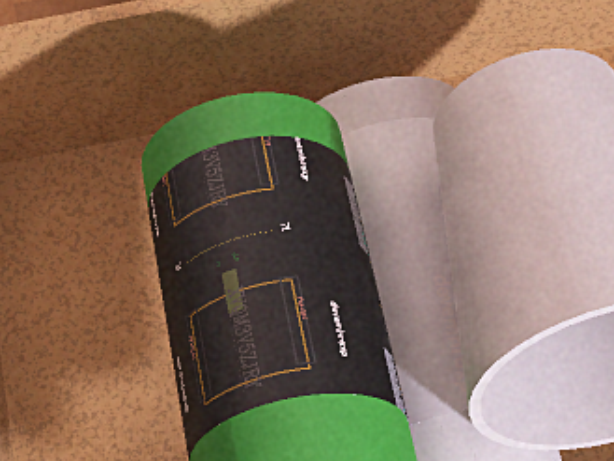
the cup at column 573, row 251 depth	18.1 inches.
straight-line distance the bottle at column 286, row 376 to pixel column 243, row 71	6.1 inches.
more remote of pixel column 60, row 172 and the bottle at column 286, row 376	Pixel column 60, row 172.
lens-to-pixel column 243, row 71 distance	23.2 inches.
3D distance between pixel column 60, row 172 and the cup at column 573, row 251	8.4 inches.
pixel column 437, row 193 observed depth	21.1 inches.
